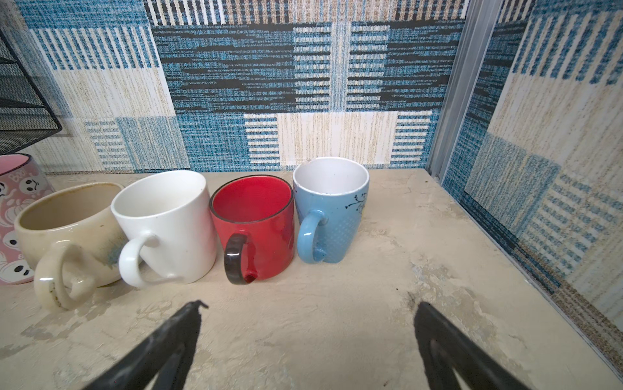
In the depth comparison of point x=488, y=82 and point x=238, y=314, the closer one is point x=238, y=314.
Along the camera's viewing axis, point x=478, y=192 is 39.7 centimetres out.
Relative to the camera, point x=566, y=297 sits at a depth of 26.1 centimetres.
